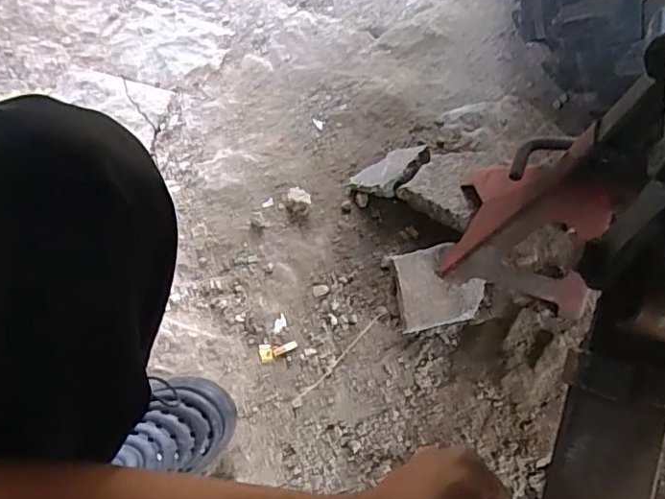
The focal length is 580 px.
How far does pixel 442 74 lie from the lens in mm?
926

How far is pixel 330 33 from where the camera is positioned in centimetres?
95.4

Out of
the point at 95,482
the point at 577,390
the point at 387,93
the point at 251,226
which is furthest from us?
the point at 387,93

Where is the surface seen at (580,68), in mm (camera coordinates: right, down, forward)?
(332, -242, 789)

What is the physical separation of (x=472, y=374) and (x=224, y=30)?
0.66 m

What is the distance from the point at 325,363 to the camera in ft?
2.32

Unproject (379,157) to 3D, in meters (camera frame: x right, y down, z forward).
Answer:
(0.068, -0.132, 0.840)

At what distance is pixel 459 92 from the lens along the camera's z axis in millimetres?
909

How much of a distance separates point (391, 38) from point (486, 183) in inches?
14.45

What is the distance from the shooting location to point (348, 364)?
0.71 meters

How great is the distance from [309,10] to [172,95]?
279 mm

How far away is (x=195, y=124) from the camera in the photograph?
864mm

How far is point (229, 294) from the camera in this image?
743 millimetres

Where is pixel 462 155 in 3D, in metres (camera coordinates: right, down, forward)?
(0.181, -0.130, 0.814)

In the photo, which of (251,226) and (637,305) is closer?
(637,305)

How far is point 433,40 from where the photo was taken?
3.113 ft

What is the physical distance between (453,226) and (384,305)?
0.444 feet

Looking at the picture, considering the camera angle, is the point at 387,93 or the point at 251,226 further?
the point at 387,93

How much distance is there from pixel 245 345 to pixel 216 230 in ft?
0.55

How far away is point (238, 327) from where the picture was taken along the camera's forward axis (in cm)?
72.1

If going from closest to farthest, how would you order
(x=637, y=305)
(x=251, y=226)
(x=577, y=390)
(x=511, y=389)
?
(x=637, y=305) < (x=577, y=390) < (x=511, y=389) < (x=251, y=226)

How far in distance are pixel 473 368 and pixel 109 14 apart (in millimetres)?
781

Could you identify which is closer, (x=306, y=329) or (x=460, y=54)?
(x=306, y=329)
